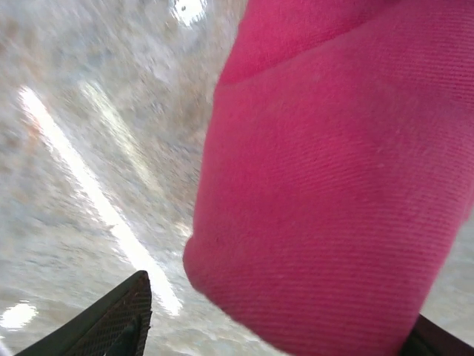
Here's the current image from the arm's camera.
Should the end effector go left or right so it's aligned with the pants located at (326, 185)?
[A] left
[B] right
[B] right
How far is the pants located at (326, 185) from where the picture was taken?
[A] 7 centimetres
[B] 5 centimetres
[C] 3 centimetres
[D] 2 centimetres
[A] 7 centimetres
Check the wrist cam and decide if the hand goes up or down to aim at the pants located at (326, 185).
[A] down
[B] up
[B] up
